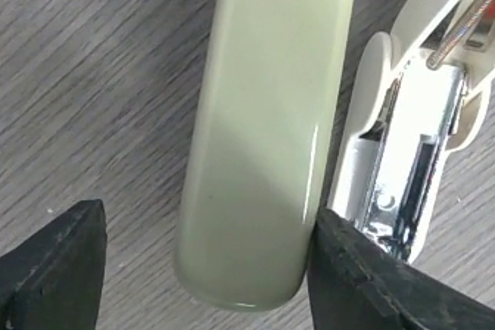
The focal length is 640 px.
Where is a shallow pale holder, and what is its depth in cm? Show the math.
Pixel: (251, 205)
Opposite edges: (207, 53), (340, 75)
Size in pixels = sqrt((340 - 207)^2 + (75 - 53)^2) = 135 px
True size ≈ 2.7 cm
Distance = focal length * true size / size in pixels = 640 * 2.7 / 135 = 12.8 cm
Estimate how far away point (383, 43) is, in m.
0.153
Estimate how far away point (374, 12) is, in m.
0.171
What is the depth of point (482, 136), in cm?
17.7
